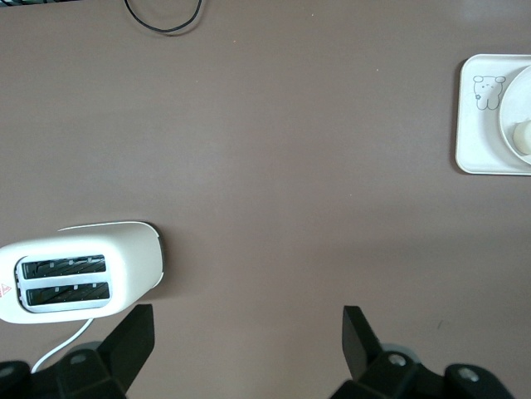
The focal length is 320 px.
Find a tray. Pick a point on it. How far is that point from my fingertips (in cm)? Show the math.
Where the fingertips would meet: at (247, 324), depth ≈ 16.4 cm
Tray: at (484, 153), depth ≈ 61.1 cm
Ahead = object depth - fingertip depth = 61.1 - 16.4 = 44.7 cm
Right of the fingertips ≈ 42.5 cm
Down from the fingertips ≈ -15.7 cm
Total distance = √(ahead² + right² + down²) = √(44.7² + 42.5² + (-15.7)²) = 63.6 cm
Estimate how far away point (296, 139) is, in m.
0.62
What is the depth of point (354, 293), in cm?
63.5
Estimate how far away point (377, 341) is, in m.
0.12
